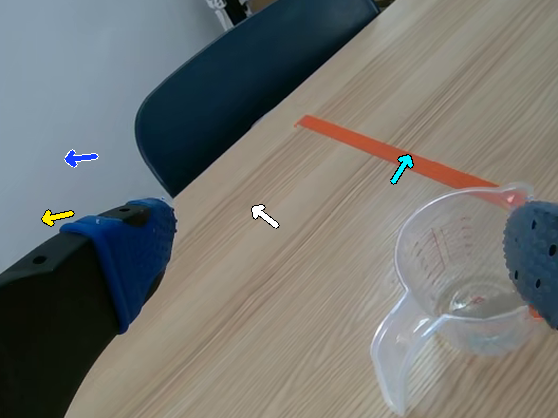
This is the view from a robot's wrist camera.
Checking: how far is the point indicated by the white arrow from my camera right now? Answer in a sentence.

I'd estimate 475mm.

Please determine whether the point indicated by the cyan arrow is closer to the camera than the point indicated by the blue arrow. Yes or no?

Yes

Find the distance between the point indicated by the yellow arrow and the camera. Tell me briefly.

Somewhere near 1039mm.

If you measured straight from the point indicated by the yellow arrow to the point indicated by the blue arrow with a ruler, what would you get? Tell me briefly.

approx 173mm

